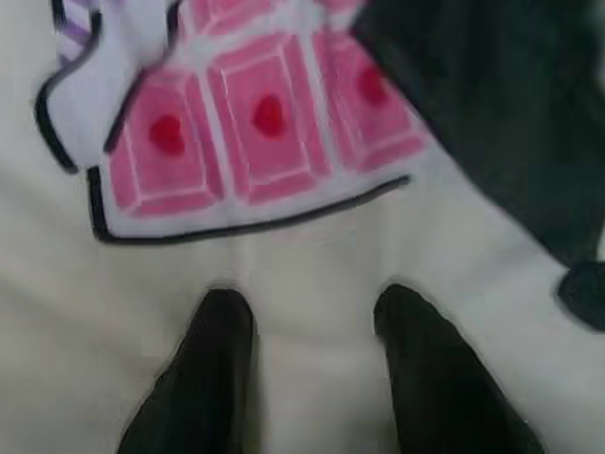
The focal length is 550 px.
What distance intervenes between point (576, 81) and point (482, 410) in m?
0.083

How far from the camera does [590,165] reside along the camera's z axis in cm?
11.7

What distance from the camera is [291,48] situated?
0.116m

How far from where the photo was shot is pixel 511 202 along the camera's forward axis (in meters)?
0.119

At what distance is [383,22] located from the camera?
0.392ft

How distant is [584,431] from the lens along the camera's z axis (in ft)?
0.329

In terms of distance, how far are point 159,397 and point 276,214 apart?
50 mm

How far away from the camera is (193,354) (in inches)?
3.13

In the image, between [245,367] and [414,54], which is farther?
[414,54]

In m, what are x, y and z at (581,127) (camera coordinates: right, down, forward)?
(0.059, -0.021, 0.119)

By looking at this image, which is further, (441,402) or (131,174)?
(131,174)

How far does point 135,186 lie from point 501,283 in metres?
0.074

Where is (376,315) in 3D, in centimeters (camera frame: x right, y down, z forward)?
(1.4, 1.7, 10.3)

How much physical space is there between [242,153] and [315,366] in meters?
0.046

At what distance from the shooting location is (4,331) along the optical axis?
0.317ft

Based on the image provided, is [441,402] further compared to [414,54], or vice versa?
[414,54]

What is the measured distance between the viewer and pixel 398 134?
12.0 centimetres

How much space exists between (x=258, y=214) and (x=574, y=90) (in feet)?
0.242

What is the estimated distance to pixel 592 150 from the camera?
118 mm

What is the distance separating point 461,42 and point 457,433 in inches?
3.32

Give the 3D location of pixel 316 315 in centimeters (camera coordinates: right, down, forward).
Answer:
(0.3, 1.7, 10.6)
